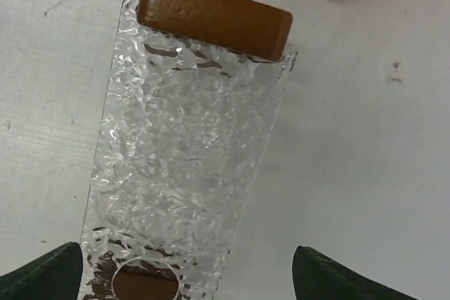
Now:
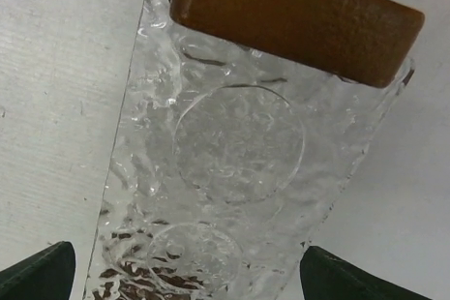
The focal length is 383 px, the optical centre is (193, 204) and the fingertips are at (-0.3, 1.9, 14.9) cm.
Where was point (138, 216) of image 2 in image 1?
[120, 176]
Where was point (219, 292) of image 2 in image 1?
[186, 243]
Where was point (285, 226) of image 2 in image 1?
[229, 180]
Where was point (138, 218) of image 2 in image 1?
[121, 176]
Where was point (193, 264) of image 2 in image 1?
[163, 219]
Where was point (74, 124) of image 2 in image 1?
[65, 132]
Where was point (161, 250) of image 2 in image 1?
[138, 205]
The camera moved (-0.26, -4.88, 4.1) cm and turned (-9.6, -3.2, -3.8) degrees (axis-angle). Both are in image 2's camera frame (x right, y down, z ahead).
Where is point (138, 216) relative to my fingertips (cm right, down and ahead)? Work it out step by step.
Same point in image 1: (120, 176)
Lens distortion: small
With the camera's turn undone = (120, 176) rotated by (9.6, 3.2, 3.8) degrees = (144, 106)
Disparity in y = 106 - 216 = -110 px
Pixels from centre = 106 - 204 = -98 px
Depth = (focal length * move down - pixels from centre * move ahead) / disparity = (383 * (-4.88) - (-98) * 4.1) / (-110) = (-1869.04 - (-401.8)) / (-110) = -1467.24 / (-110) = 13.3 cm
Right of the camera = (x - centre x) * depth / focal length = (138 - 193) * 13.3 / 383 = -1.9 cm
Down from the camera = (y - centre y) * depth / focal length = (216 - 204) * 13.3 / 383 = 0.4 cm
From the fingertips = (right, down, depth) - fingertips = (-1.9, 0.4, 13.3) - (-0.3, 1.9, 14.9) = (-1.6, -1.5, -1.6) cm
Between the fingers? no
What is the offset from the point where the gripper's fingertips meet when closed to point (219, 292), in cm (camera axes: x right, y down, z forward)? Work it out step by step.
Same point in image 1: (186, 243)
Lens distortion: small
With the camera's turn undone = (186, 243) rotated by (9.6, 3.2, 3.8) degrees = (207, 179)
Disparity in y = 179 - 292 = -113 px
Pixels from centre = 179 - 204 = -25 px
Depth = (focal length * move down - pixels from centre * move ahead) / disparity = (383 * (-4.88) - (-25) * 4.1) / (-113) = (-1869.04 - (-102.5)) / (-113) = -1766.54 / (-113) = 15.6 cm
Right of the camera = (x - centre x) * depth / focal length = (219 - 193) * 15.6 / 383 = 1.1 cm
Down from the camera = (y - centre y) * depth / focal length = (292 - 204) * 15.6 / 383 = 3.6 cm
From the fingertips = (right, down, depth) - fingertips = (1.1, 3.6, 15.6) - (-0.3, 1.9, 14.9) = (1.4, 1.7, 0.7) cm
Between the fingers? maybe
